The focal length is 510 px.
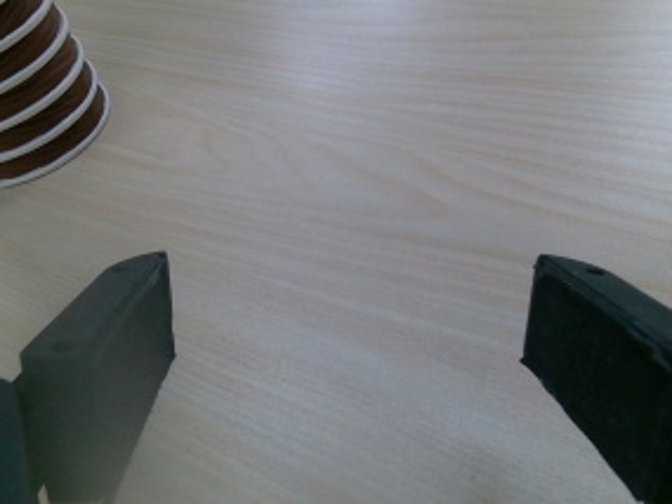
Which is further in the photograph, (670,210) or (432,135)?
(432,135)

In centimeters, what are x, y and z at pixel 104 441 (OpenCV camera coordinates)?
(-3.3, 2.7, 7.0)

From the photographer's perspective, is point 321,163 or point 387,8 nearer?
point 321,163

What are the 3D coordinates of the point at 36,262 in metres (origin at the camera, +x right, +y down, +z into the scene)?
(-0.123, 0.004, 0.202)

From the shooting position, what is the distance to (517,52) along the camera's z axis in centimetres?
24.7

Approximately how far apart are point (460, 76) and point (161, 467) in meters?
0.204

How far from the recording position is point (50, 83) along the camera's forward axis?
0.718ft

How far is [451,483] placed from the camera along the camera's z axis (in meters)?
0.137

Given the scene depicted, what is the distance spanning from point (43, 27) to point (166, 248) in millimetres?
113

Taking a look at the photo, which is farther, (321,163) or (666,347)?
(321,163)

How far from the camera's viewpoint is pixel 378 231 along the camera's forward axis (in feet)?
0.627

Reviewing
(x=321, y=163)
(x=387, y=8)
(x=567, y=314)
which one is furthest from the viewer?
(x=387, y=8)

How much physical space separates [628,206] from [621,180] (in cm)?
1.3

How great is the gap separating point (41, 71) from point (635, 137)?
0.247 meters

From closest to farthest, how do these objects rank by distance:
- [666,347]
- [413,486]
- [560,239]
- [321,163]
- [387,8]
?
[666,347] → [413,486] → [560,239] → [321,163] → [387,8]

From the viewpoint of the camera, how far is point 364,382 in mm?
156

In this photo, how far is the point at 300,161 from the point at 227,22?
0.138 meters

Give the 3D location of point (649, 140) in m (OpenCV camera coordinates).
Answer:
(0.120, -0.043, 0.203)

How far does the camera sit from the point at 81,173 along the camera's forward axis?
0.234 meters

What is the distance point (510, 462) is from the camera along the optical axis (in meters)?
0.139

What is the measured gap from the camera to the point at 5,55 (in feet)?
0.657

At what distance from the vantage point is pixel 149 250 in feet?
0.654

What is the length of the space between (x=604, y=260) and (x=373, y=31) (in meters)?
0.171
